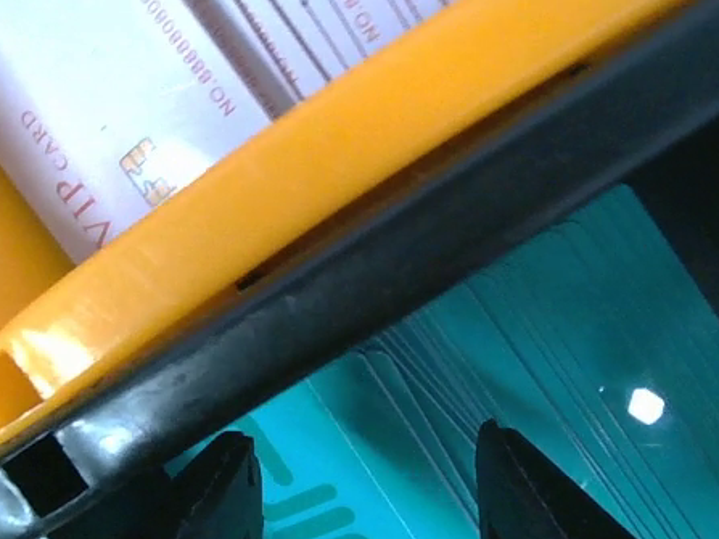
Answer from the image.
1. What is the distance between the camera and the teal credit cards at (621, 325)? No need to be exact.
roughly 11 centimeters
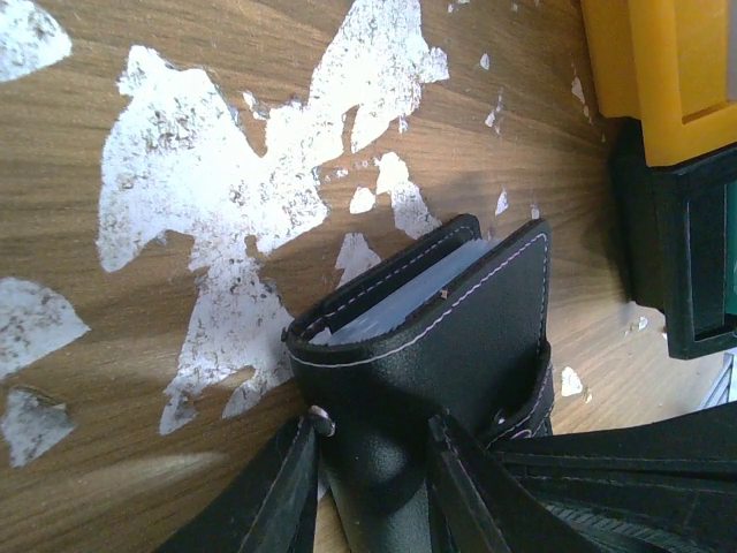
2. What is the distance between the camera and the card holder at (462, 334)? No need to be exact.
roughly 9 centimeters
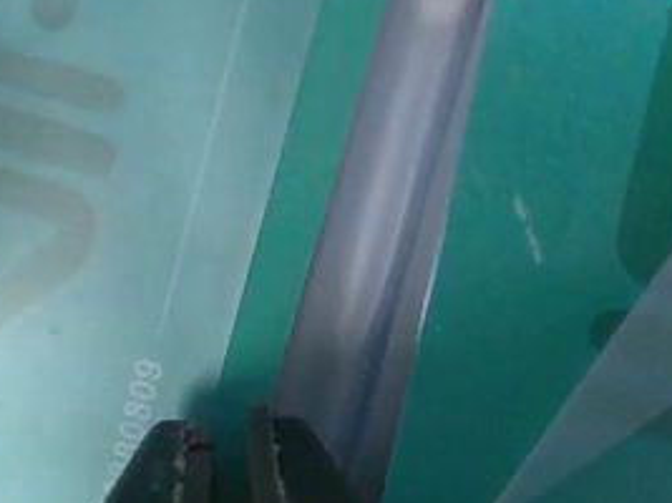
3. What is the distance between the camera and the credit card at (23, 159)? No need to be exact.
roughly 9 centimeters
